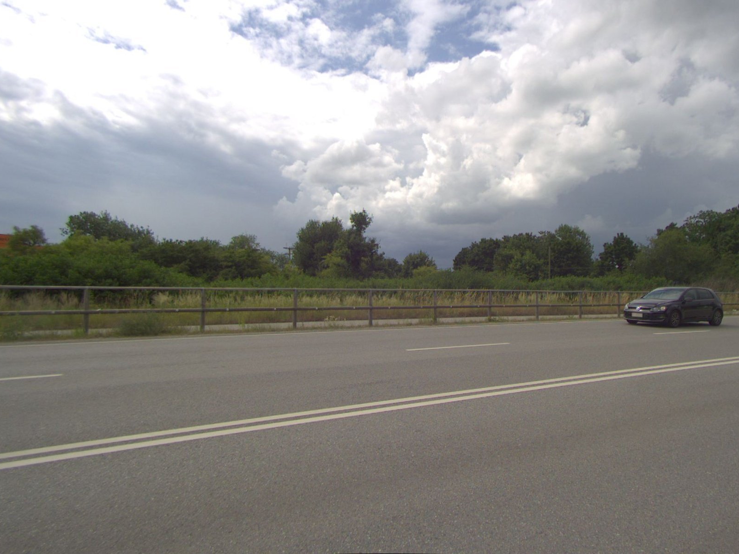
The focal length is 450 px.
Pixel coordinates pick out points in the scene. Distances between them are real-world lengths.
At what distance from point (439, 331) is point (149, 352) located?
7320 millimetres

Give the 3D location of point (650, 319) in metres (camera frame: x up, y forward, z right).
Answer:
(-1.58, 17.30, 11.01)

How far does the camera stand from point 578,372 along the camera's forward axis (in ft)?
23.5

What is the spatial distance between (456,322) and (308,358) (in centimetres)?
764

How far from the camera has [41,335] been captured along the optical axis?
10.3 metres

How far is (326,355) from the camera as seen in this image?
27.8ft

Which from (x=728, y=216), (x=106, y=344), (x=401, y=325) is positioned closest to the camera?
(x=106, y=344)

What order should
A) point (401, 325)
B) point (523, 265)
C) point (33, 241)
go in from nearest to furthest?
point (401, 325) < point (33, 241) < point (523, 265)

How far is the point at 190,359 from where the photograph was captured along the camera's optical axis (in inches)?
312

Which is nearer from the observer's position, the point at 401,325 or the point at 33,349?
the point at 33,349

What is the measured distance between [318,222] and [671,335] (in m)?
52.4

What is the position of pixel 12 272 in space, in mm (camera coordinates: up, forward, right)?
(163, 17162, -12960)

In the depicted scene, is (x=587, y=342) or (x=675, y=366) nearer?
(x=675, y=366)

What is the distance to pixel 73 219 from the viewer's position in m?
42.5

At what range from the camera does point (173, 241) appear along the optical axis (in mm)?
35897

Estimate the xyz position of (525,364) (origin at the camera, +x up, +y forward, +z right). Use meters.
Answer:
(-1.47, 7.76, 2.71)

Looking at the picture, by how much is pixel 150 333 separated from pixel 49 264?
9.43 m

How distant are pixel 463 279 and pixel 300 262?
3569 cm

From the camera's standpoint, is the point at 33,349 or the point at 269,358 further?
the point at 33,349

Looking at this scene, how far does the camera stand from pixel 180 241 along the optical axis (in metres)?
36.6

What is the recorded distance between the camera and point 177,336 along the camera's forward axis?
35.1 ft

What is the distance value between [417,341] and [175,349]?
5069 millimetres

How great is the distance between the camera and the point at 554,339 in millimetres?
11231
